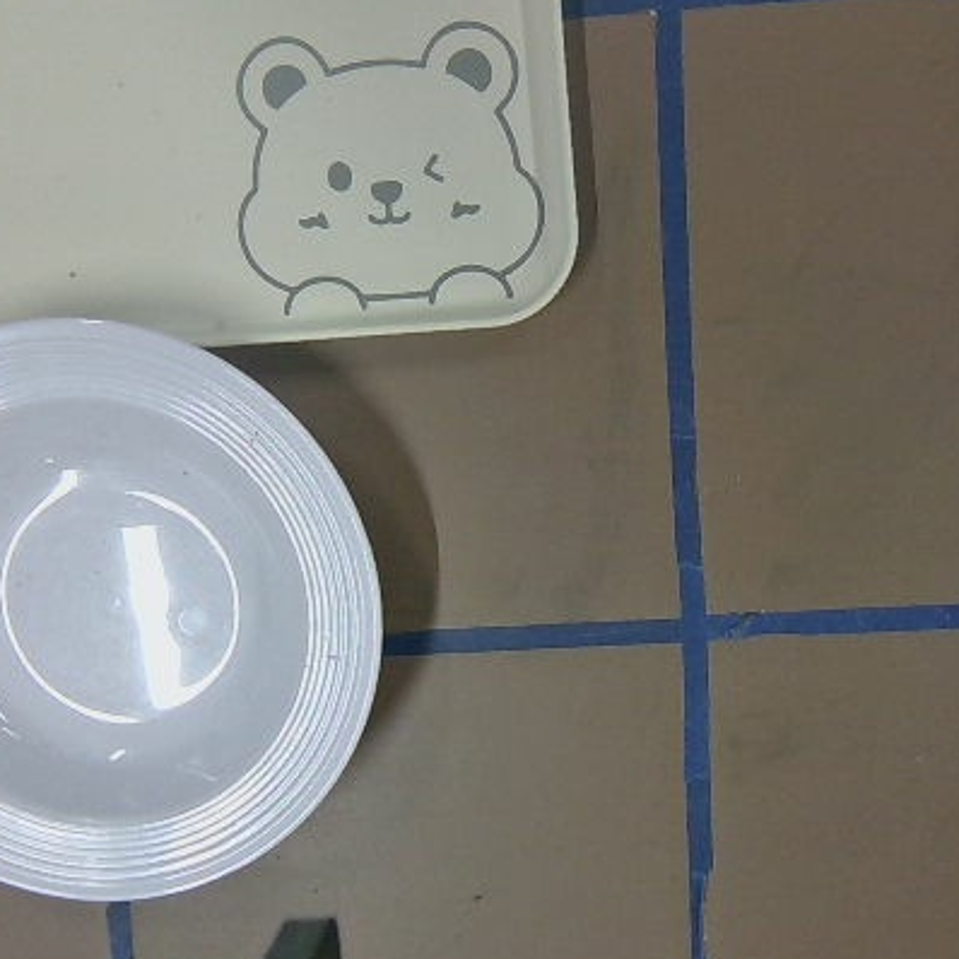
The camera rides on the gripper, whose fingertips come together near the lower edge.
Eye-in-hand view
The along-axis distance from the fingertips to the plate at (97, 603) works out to 286 millimeters.
